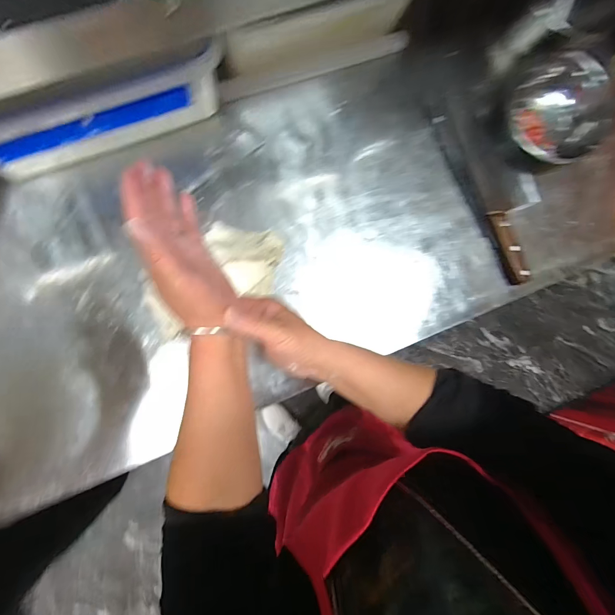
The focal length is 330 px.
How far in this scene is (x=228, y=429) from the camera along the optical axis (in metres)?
0.330

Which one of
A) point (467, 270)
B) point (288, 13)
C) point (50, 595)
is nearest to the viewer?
point (288, 13)

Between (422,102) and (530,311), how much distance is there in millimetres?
1157

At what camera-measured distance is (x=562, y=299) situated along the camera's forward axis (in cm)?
146.3

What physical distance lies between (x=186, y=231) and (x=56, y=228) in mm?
297

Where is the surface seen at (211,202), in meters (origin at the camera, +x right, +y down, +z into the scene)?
(-0.151, -0.164, 0.534)

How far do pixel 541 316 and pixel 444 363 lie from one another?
45.4 centimetres

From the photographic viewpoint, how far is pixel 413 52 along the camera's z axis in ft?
1.903

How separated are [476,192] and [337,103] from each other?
0.278m

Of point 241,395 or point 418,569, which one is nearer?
point 418,569

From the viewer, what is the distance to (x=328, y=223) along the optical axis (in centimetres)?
55.7

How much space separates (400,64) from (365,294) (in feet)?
1.267

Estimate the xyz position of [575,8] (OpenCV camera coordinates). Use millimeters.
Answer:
(413, -458, 555)

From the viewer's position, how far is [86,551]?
3.732 ft

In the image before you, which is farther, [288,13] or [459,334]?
[459,334]

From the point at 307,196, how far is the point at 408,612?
1.696 ft

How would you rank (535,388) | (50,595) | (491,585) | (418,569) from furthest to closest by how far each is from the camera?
1. (535,388)
2. (50,595)
3. (418,569)
4. (491,585)

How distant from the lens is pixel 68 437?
48.7 cm

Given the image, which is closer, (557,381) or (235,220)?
(235,220)

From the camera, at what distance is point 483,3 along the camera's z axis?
64.4 cm

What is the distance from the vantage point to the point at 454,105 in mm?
603

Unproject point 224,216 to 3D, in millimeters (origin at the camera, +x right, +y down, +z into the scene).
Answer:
(-132, -144, 539)

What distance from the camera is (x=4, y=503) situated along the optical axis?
472 mm
